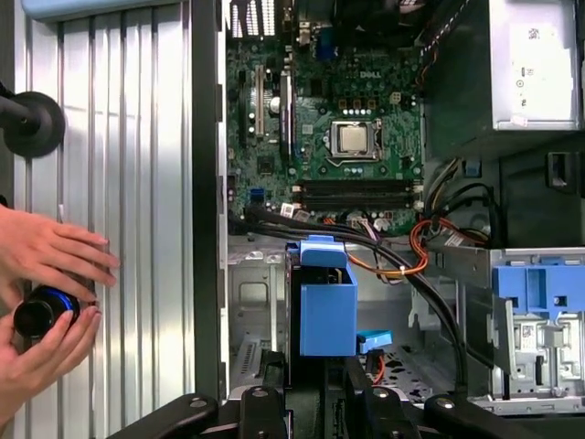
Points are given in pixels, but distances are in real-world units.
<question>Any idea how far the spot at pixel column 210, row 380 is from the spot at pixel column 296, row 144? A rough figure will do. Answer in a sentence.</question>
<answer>From the spot at pixel column 210, row 380 to the spot at pixel column 296, row 144 it is 28 centimeters.</answer>
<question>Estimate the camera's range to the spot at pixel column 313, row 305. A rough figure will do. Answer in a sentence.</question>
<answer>The estimated depth of the spot at pixel column 313, row 305 from the camera is 12 centimeters.</answer>
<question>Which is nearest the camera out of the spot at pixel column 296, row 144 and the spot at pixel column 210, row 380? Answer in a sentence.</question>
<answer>Between the spot at pixel column 296, row 144 and the spot at pixel column 210, row 380, the lens is nearest to the spot at pixel column 210, row 380.</answer>
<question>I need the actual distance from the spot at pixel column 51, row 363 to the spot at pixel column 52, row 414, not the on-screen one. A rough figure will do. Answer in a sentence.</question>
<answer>A straight line from the spot at pixel column 51, row 363 to the spot at pixel column 52, row 414 would be 10 centimeters long.</answer>
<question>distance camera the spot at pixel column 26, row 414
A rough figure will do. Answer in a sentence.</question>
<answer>Along the camera's viewing axis, the spot at pixel column 26, row 414 is 45 centimeters out.</answer>
